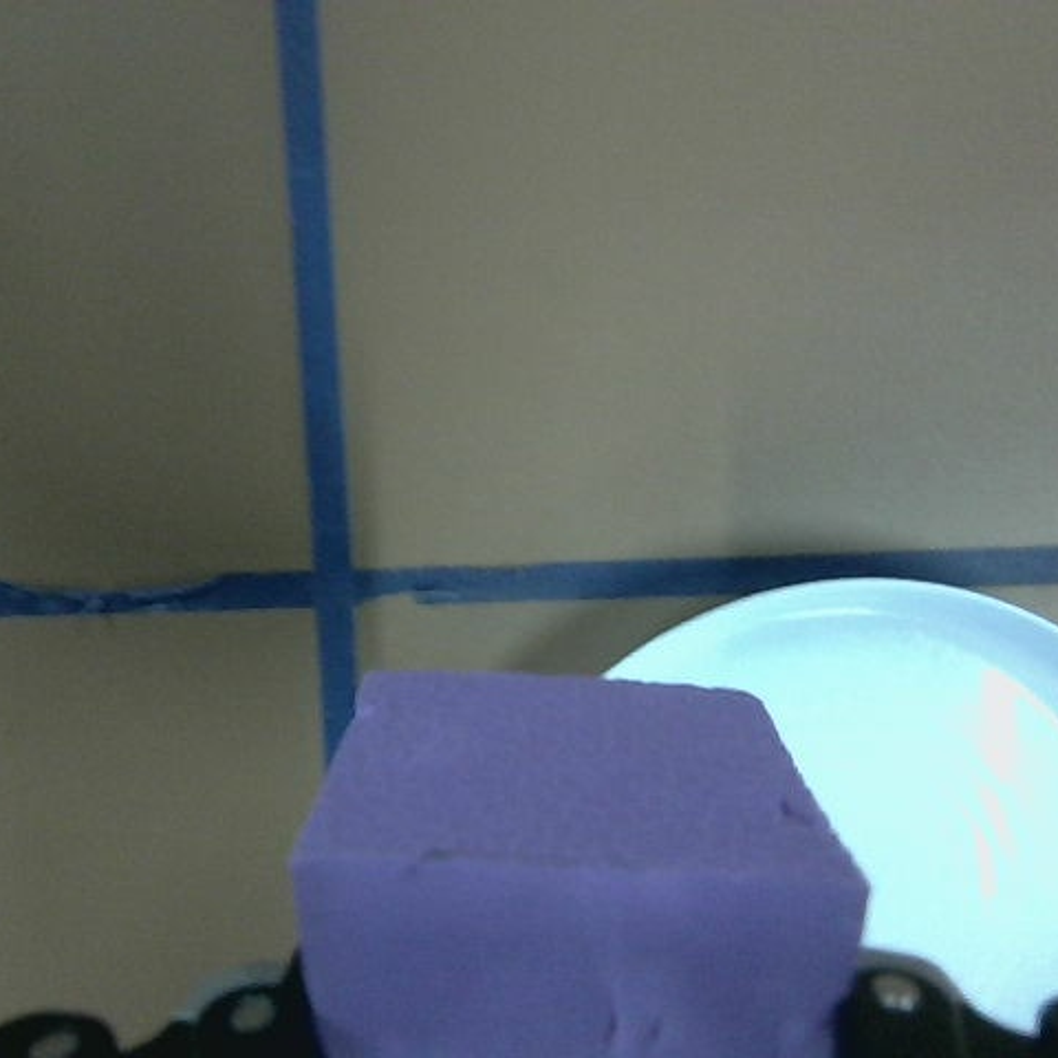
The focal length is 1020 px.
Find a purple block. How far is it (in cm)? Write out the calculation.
Pixel: (578, 847)
Opposite edges: (292, 865), (854, 865)
Size in pixels = 854 - 292 = 562 px
Real size: about 6.1 cm
Distance from the camera = focal length * real size / size in pixels = 1020 * 6.1 / 562 = 11.1 cm
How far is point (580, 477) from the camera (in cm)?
26.4
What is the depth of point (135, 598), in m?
0.269
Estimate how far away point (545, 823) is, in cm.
11.8
